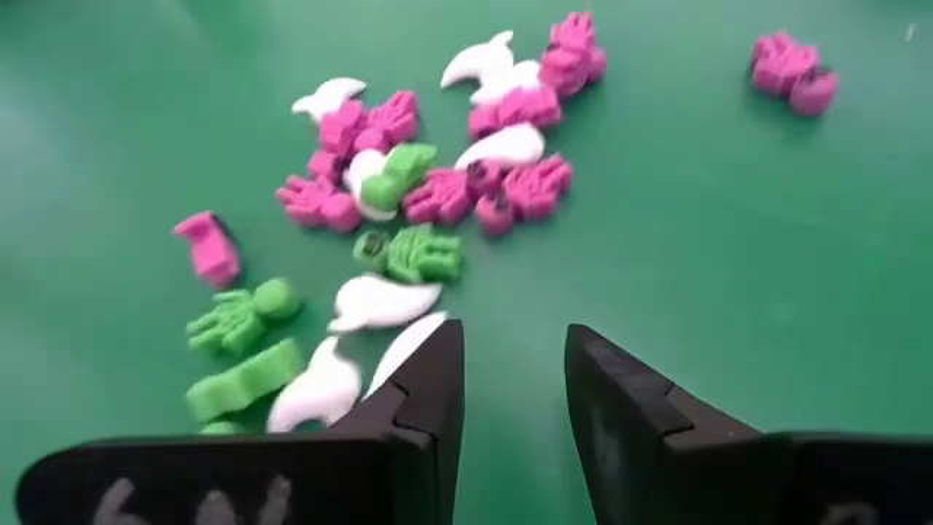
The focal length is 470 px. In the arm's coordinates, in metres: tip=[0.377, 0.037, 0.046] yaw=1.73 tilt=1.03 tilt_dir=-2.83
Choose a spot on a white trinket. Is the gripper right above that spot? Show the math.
White trinket: at (395, 347)
Spot straight below the gripper: (534, 386)
Error right in the image ≈ -0.040 m
Error up in the image ≈ 0.015 m
Image right, in the arm's axes = (cos(yaw), sin(yaw)) = (cos(1.73), sin(1.73)) = (-0.159, 0.987)
Image up, in the arm's axes = (-sin(yaw), cos(yaw)) = (-0.987, -0.159)
Move = error right · image right + error up · image up = -0.040 · (-0.159, 0.987) + 0.015 · (-0.987, -0.159) = (-0.008, -0.042) m
New position = tip + move = (0.377, 0.037) + (-0.008, -0.042) = (0.369, -0.005) m
Distance to move = √((-0.008)² + (-0.042)²) = 0.043 m
Lined up (within 0.02 m)? 0.043 ≥ 0.02, so no
